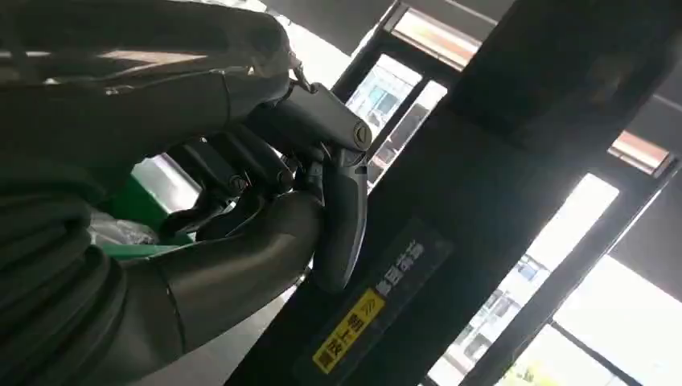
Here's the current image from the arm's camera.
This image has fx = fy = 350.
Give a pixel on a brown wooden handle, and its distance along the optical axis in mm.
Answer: I don't see the brown wooden handle anywhere in the frame.
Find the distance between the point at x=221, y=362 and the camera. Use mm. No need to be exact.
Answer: around 528 millimetres
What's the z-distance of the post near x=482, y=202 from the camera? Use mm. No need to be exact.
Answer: around 379 millimetres
